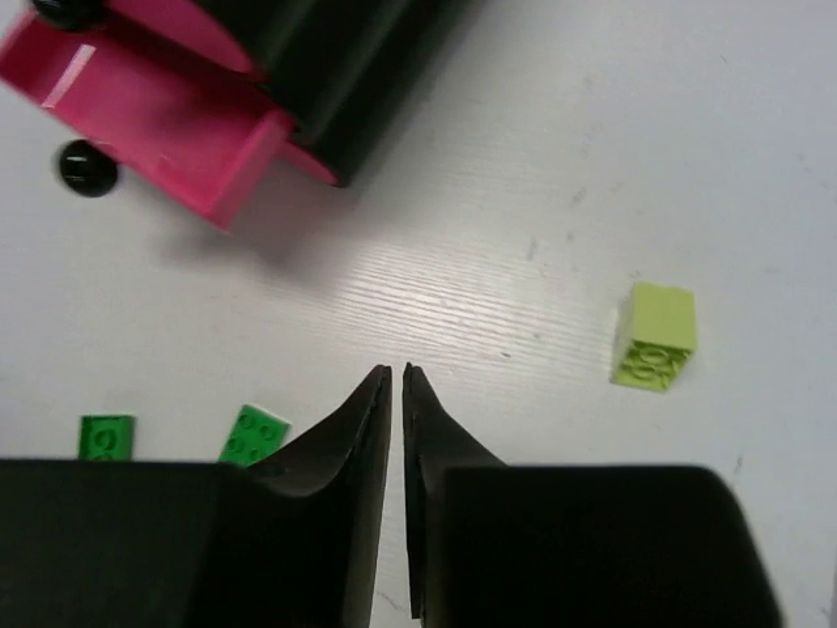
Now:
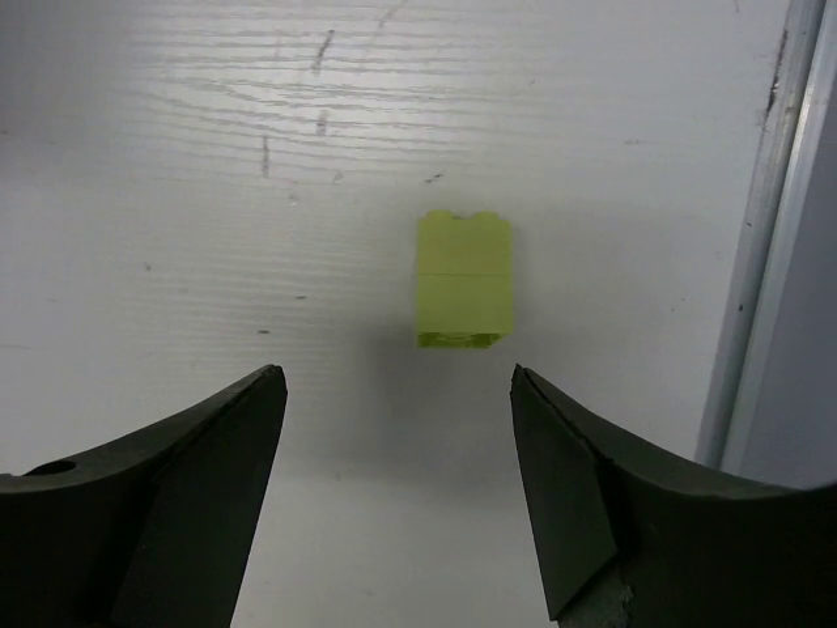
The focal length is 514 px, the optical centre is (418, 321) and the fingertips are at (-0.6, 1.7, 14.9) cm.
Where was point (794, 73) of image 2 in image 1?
out of view
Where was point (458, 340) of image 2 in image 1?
[655, 359]
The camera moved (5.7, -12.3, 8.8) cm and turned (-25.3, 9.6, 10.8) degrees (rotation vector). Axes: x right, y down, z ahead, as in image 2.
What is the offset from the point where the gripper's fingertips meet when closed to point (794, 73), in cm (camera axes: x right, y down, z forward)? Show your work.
Same point in image 1: out of view, so can't triangulate
Estimated depth ≈ 18.9 cm
Right of the camera ≈ 14.0 cm
Down from the camera ≈ -9.2 cm
From the fingertips = (right, down, depth) - fingertips = (14.0, -9.2, 18.9) - (-0.6, 1.7, 14.9) = (14.6, -10.9, 4.0) cm
Between the fingers? no
